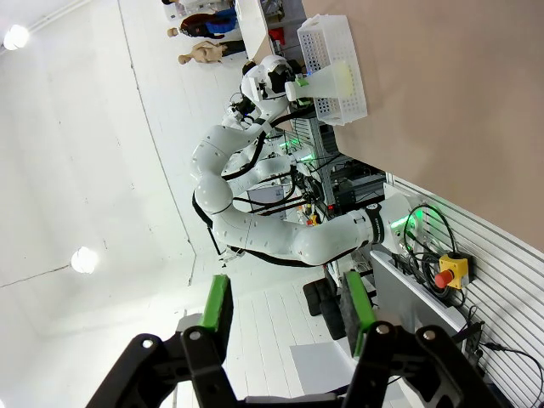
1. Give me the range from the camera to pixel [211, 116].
Approximately 4.33 m
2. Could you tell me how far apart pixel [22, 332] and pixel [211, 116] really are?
Approximately 4.52 m
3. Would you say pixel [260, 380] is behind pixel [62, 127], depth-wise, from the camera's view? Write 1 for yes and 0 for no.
0
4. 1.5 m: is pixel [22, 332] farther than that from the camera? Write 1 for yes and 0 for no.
1
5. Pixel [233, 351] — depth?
Approximately 3.14 m
